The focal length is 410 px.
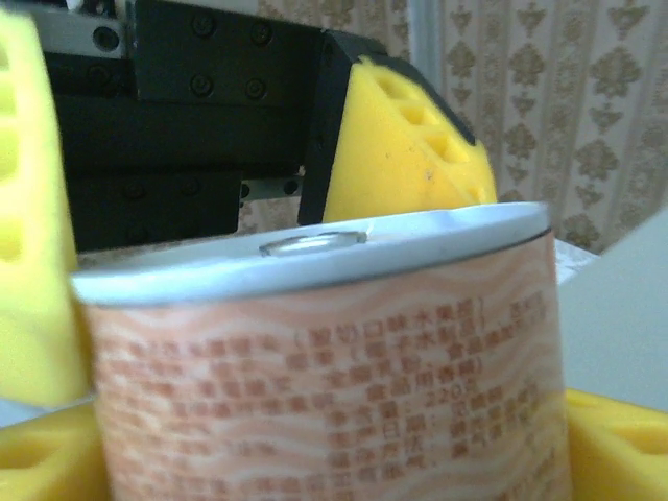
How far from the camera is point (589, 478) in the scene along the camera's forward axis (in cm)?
6.4

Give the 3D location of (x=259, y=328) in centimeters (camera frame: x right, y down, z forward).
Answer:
(-0.8, 0.8, 4.4)

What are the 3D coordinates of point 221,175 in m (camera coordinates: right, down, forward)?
(-0.036, -0.024, 0.129)

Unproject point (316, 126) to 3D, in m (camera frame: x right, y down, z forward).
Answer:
(-0.007, -0.040, 0.134)

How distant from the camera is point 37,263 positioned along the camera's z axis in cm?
4.7

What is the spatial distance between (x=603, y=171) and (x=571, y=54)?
0.19 meters

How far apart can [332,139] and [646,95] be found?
0.64 meters

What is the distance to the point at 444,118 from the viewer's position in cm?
11.0

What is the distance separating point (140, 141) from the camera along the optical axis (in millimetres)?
111

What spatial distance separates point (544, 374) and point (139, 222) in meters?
0.11

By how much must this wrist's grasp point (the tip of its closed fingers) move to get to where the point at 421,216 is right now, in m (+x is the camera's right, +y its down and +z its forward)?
(0.018, -0.043, 0.002)

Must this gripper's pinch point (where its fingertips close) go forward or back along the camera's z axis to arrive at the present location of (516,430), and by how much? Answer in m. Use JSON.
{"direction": "back", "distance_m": 0.037}

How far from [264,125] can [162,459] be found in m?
0.10

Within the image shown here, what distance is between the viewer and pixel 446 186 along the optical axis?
0.10 metres

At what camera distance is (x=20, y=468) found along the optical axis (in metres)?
0.06

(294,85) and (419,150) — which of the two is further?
(294,85)

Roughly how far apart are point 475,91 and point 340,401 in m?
0.86

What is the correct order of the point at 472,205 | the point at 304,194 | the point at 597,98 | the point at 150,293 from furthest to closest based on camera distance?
the point at 597,98, the point at 304,194, the point at 472,205, the point at 150,293

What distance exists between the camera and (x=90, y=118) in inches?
4.01

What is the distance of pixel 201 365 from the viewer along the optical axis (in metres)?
0.04

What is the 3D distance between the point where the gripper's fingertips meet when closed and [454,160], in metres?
0.07

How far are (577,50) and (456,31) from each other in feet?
0.78

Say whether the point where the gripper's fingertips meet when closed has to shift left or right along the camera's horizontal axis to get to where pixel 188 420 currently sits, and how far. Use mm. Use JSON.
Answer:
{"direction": "left", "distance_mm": 18}

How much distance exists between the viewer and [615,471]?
0.06 m

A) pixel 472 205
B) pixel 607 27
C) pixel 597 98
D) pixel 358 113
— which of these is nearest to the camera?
pixel 472 205

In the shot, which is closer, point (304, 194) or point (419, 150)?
point (419, 150)

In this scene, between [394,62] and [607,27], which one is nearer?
[394,62]
